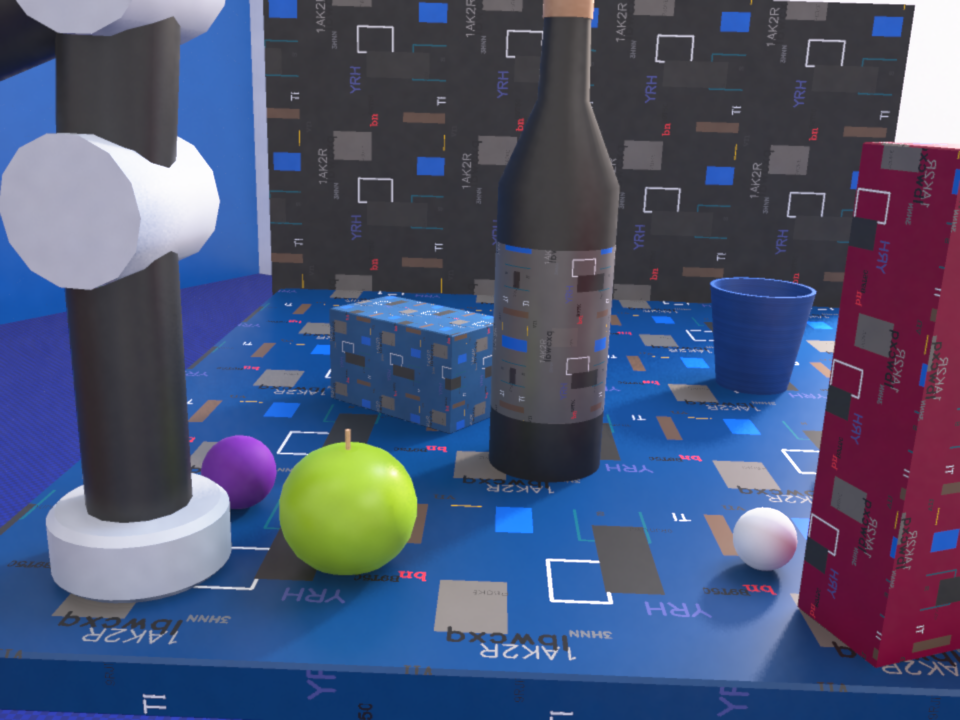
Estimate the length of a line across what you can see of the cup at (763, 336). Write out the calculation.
Physical size ~ 7.3 cm
Edges: (713, 336), (802, 336)
Size in the image = 802 - 713 = 89 px
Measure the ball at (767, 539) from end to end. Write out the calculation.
Physical size ~ 3.1 cm
Edges: (733, 539), (796, 539)
Size in the image = 796 - 733 = 63 px
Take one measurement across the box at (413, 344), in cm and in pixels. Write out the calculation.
Physical size ~ 9.7 cm
Edges: (398, 417), (422, 302)
Size in the image = sqrt((422 - 398)**2 + (417 - 302)**2) = 117 px
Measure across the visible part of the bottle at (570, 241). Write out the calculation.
Physical size ~ 7.4 cm
Edges: (496, 238), (615, 243)
Size in the image = sqrt((615 - 496)**2 + (243 - 238)**2) = 119 px
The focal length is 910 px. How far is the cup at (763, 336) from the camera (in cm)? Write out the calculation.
Depth = focal length * physical size / size in the image = 910 * 7.3 / 89 = 74.6 cm
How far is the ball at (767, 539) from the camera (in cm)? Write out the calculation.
Depth = focal length * physical size / size in the image = 910 * 3.1 / 63 = 44.8 cm
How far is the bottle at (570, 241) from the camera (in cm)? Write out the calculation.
Depth = focal length * physical size / size in the image = 910 * 7.4 / 119 = 56.6 cm
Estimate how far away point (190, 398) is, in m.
0.73
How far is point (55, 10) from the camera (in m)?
0.36
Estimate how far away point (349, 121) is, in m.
1.09
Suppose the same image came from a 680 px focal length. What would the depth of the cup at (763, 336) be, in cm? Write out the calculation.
Depth = focal length * physical size / size in the image = 680 * 7.3 / 89 = 55.8 cm
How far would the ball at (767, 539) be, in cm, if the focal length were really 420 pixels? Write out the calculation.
Depth = focal length * physical size / size in the image = 420 * 3.1 / 63 = 20.7 cm
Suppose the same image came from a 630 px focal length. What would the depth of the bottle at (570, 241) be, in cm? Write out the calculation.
Depth = focal length * physical size / size in the image = 630 * 7.4 / 119 = 39.2 cm
